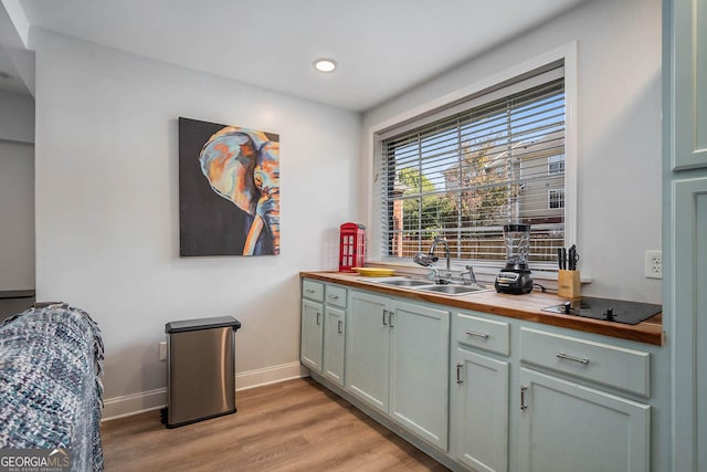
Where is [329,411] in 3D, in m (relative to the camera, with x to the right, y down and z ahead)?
(-0.17, 1.24, 2.52)

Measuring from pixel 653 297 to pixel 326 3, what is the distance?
2.18 m

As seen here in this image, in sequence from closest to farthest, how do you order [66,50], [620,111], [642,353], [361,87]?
[642,353], [620,111], [66,50], [361,87]

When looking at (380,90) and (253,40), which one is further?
(380,90)

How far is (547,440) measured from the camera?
4.53 feet

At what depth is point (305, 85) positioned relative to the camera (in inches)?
116

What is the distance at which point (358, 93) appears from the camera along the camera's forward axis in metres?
3.10

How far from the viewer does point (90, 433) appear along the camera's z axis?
4.37 ft

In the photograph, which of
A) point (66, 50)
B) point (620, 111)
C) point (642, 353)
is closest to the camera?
point (642, 353)

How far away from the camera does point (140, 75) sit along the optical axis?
98.4 inches

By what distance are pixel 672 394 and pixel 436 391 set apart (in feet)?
3.27

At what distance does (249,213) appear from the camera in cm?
288

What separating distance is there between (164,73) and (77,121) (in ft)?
2.17

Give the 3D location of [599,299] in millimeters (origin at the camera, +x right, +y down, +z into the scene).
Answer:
(1217, 312, 1765)

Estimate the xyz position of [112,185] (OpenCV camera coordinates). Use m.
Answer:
(-1.63, -0.34, 2.40)

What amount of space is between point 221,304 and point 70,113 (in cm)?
162

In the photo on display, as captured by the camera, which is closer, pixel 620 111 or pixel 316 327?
pixel 620 111

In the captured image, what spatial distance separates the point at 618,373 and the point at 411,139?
242cm

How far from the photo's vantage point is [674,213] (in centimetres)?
106

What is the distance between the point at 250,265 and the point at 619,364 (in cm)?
247

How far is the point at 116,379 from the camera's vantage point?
2416mm

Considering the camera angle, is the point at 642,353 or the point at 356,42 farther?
the point at 356,42

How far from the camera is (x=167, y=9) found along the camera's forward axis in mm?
1989
